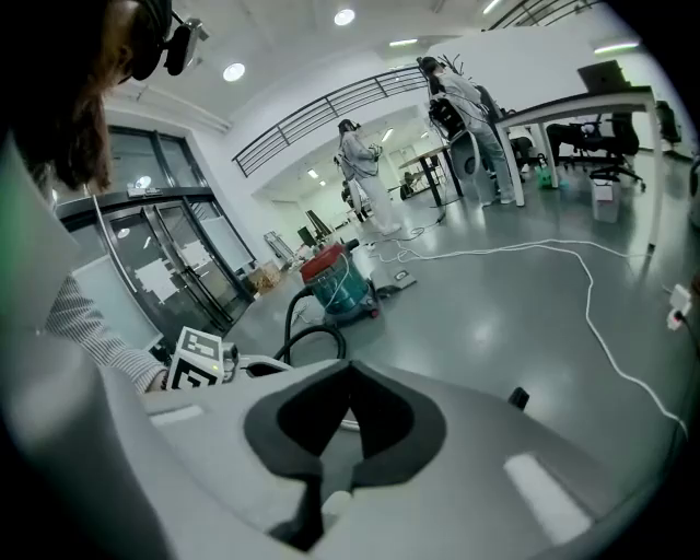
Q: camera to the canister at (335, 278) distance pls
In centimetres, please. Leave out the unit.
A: 83.1
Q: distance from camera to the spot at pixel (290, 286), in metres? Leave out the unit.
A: 2.565
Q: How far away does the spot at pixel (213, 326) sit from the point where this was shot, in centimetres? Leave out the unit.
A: 207.1
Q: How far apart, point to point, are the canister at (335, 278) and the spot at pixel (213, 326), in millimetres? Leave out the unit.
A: 2484
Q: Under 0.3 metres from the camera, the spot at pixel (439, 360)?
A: no
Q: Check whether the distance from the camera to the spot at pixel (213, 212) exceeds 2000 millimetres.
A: yes
